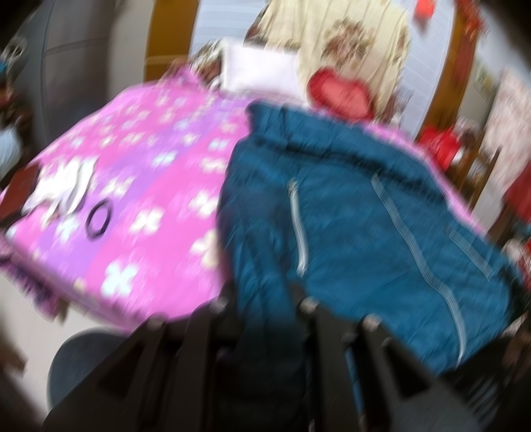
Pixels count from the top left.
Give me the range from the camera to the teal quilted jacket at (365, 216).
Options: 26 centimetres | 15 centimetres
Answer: 26 centimetres
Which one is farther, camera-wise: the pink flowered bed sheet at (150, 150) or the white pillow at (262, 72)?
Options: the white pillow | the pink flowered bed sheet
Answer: the white pillow
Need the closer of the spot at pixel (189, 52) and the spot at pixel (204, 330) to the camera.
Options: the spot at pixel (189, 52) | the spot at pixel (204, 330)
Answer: the spot at pixel (204, 330)
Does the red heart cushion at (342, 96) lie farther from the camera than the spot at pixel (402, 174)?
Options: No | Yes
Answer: Yes
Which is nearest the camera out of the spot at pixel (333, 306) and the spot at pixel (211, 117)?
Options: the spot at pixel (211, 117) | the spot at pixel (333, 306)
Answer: the spot at pixel (333, 306)
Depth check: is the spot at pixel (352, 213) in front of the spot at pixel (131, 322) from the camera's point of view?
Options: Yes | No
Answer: No
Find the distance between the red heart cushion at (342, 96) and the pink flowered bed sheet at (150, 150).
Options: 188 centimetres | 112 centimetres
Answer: 112 centimetres
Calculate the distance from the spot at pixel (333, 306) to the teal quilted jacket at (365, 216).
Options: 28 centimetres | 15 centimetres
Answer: 15 centimetres
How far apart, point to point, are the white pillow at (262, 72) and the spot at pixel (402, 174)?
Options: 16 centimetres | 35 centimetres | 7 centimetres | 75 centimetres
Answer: 75 centimetres
